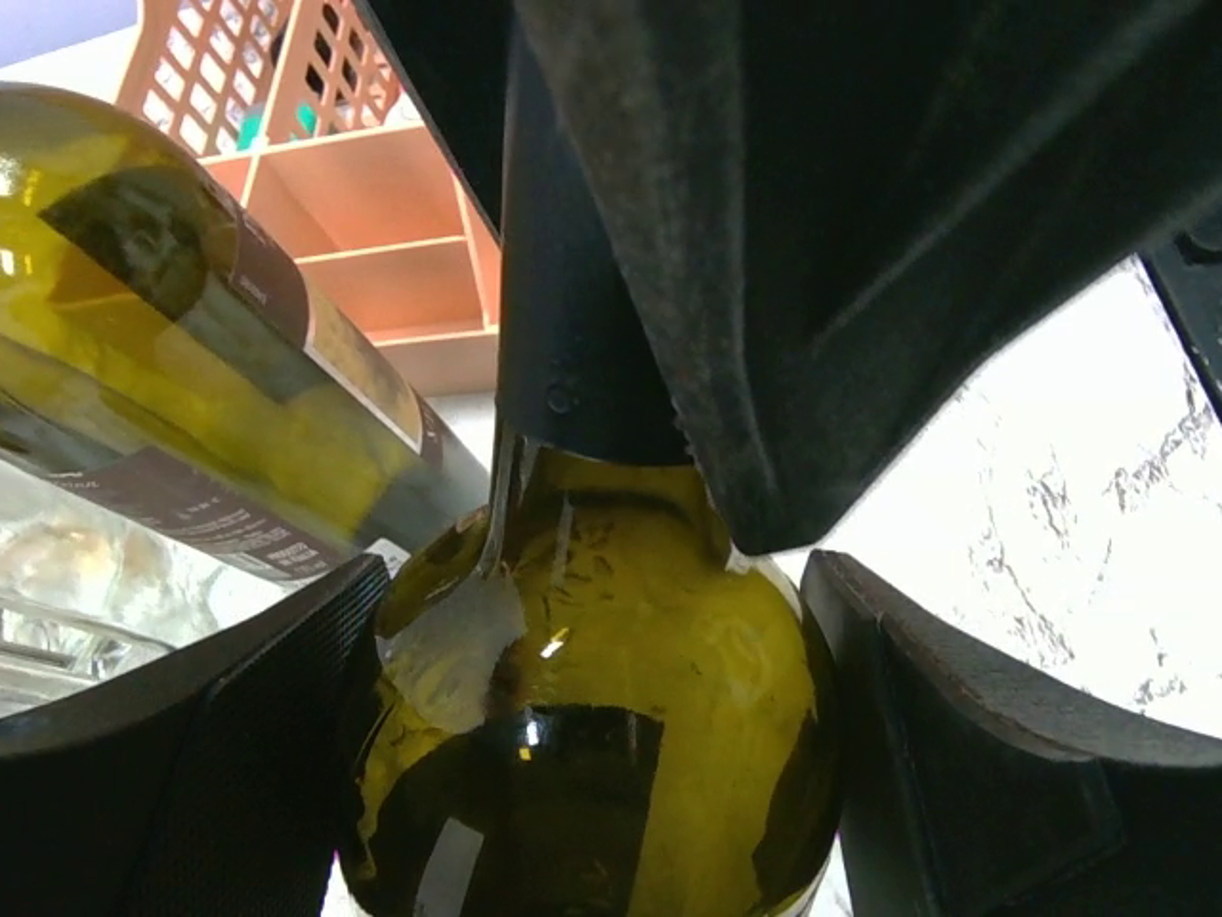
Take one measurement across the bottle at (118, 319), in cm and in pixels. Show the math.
True size ≈ 7.1 cm
Endpoints: (44, 476), (194, 162)
Size in pixels = sqrt((194 - 44)^2 + (476 - 162)^2) = 348 px
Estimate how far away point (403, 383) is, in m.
0.241
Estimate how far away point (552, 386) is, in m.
0.080
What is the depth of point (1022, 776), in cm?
7.0
